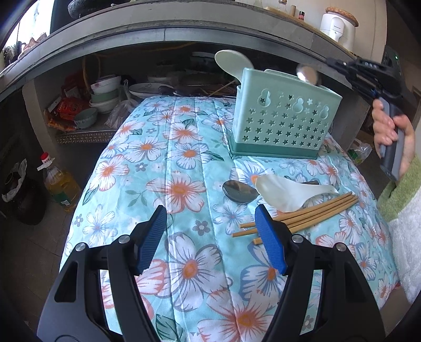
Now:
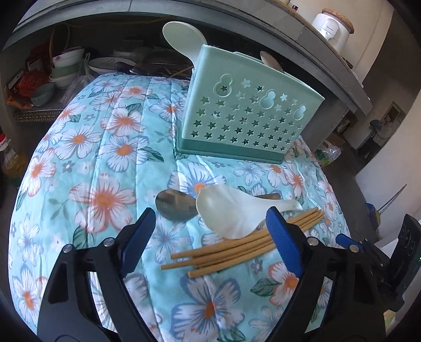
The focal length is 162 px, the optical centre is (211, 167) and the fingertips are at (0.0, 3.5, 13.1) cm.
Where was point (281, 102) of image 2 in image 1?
[309, 105]
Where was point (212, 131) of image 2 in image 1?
[259, 135]
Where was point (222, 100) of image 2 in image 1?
[265, 109]
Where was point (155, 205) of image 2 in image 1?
[223, 191]
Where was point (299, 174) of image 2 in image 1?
[332, 166]
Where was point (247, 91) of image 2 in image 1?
[282, 100]
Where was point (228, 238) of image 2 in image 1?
[282, 212]
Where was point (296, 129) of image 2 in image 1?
[324, 127]
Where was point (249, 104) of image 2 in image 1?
[285, 110]
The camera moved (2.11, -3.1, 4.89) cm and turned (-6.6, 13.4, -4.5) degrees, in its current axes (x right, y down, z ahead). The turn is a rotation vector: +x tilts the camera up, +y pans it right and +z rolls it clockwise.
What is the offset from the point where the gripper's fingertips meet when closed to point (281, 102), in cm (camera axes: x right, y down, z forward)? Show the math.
Same point in image 1: (309, 105)
Lens distortion: too large to triangulate
Depth by eye: about 17.9 cm
Right of the camera: about 8.9 cm
Down from the camera: about -8.2 cm
From the fingertips = (right, down, depth) - fingertips = (8.9, -8.2, 17.9) - (0.0, 3.5, 13.1) = (8.9, -11.7, 4.8) cm
If I closed now, would that point be between the fingertips? no
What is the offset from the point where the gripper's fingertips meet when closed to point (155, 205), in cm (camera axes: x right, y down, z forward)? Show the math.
Same point in image 1: (223, 191)
Lens distortion: too large to triangulate
Depth by eye: about 15.3 cm
Right of the camera: about -5.6 cm
Down from the camera: about 3.9 cm
From the fingertips = (right, down, depth) - fingertips = (-5.6, 3.9, 15.3) - (0.0, 3.5, 13.1) = (-5.6, 0.4, 2.2) cm
If I closed now, would that point be between the fingertips? no
